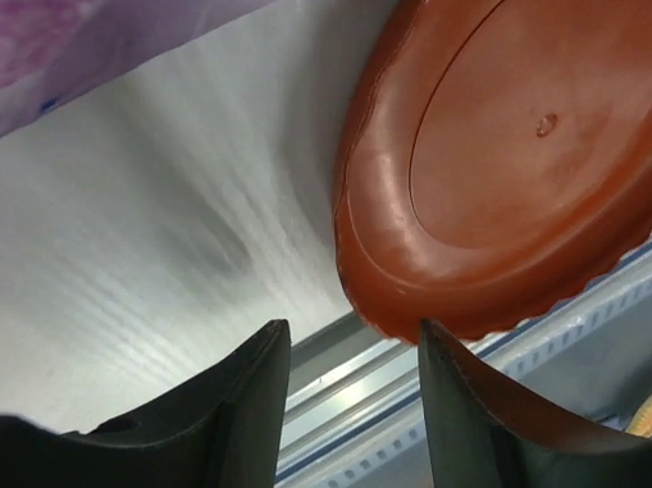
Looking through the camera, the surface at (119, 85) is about 9.5 cm away.
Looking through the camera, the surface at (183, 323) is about 14.9 cm away.
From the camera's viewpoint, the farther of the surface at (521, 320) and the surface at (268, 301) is the surface at (521, 320).
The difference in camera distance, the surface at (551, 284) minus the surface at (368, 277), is 4.7 cm.
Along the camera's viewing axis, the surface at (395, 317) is 17.7 cm out.
